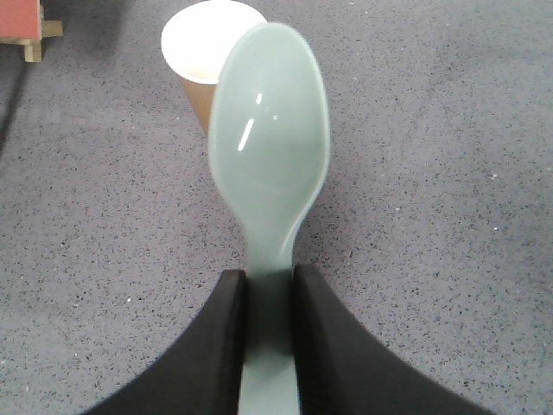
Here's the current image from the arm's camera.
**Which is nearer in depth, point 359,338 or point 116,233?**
Point 359,338.

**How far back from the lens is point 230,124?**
13.8 cm.

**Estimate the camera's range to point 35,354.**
36.7 cm.

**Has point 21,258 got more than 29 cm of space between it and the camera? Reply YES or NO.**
YES.

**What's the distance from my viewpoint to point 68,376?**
35.8 cm.

